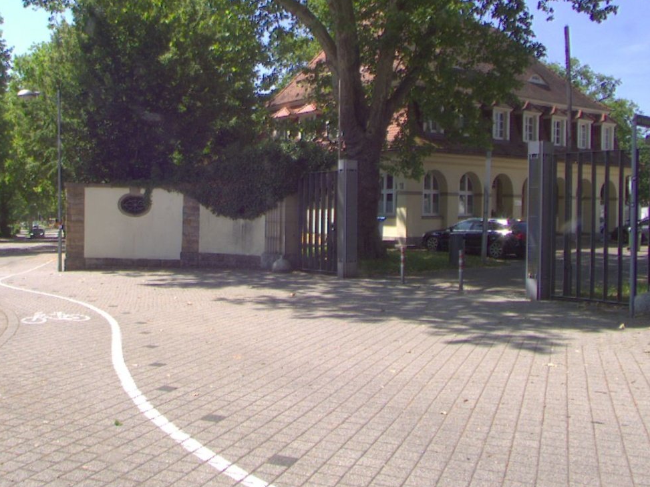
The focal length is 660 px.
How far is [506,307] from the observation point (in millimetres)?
12673

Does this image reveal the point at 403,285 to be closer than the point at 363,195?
Yes

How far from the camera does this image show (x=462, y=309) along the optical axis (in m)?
12.2

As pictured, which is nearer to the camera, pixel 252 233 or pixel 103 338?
pixel 103 338

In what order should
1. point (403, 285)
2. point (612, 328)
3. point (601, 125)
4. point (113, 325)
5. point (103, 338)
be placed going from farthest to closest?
1. point (601, 125)
2. point (403, 285)
3. point (612, 328)
4. point (113, 325)
5. point (103, 338)

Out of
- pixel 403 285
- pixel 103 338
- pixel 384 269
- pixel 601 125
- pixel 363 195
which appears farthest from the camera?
pixel 601 125

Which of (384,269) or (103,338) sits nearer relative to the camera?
(103,338)

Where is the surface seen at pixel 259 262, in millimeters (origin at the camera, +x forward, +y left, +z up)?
(19829, 2006, -549)

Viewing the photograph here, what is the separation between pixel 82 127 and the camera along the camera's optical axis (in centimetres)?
2302

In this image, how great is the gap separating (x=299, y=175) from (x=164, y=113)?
637 cm

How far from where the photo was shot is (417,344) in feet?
27.5

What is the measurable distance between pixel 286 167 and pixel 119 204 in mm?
6241

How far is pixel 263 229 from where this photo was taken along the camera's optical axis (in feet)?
64.9

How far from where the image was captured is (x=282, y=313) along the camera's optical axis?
35.7 feet

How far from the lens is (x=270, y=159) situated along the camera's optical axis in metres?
18.8

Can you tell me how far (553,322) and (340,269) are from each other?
748 centimetres

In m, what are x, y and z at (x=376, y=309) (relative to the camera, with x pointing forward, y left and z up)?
(11.89, -0.86, -1.11)

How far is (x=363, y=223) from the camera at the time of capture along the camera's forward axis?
2151 centimetres

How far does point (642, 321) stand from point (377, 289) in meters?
5.64

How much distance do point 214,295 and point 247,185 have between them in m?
6.83

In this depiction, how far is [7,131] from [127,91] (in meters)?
28.1

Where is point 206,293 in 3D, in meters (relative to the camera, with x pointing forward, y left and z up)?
(13.82, 2.53, -1.04)

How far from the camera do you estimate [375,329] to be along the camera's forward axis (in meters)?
9.60
